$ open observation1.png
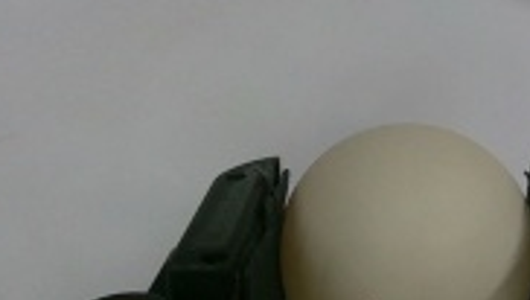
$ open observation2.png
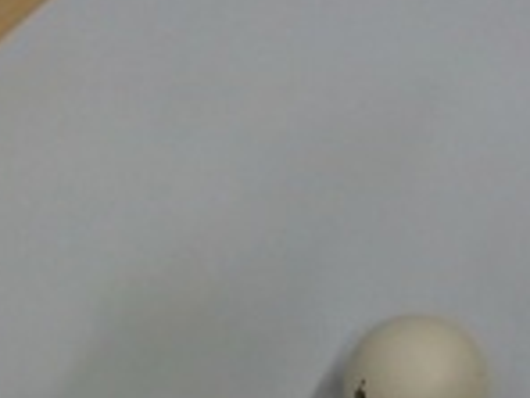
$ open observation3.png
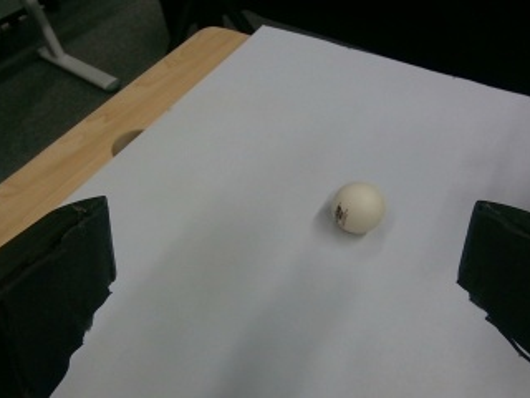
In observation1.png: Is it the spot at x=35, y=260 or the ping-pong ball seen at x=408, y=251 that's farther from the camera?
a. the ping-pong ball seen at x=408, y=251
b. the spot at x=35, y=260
b.
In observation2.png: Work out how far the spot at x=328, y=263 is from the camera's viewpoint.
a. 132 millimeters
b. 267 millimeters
b.
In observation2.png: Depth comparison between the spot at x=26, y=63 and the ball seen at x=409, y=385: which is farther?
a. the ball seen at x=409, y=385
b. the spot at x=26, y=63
b.
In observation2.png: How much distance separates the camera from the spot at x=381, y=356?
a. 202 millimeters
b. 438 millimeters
a.
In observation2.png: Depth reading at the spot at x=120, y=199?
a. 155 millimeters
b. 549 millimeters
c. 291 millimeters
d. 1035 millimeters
c.
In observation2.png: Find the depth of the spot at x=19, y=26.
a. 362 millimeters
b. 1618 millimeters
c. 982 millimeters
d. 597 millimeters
a.
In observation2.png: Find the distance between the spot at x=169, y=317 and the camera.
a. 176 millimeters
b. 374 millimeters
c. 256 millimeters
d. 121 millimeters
c.
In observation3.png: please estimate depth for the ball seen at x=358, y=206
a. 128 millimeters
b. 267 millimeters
b.
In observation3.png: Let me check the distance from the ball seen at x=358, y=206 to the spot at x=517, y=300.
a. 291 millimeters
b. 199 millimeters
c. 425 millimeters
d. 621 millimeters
b.
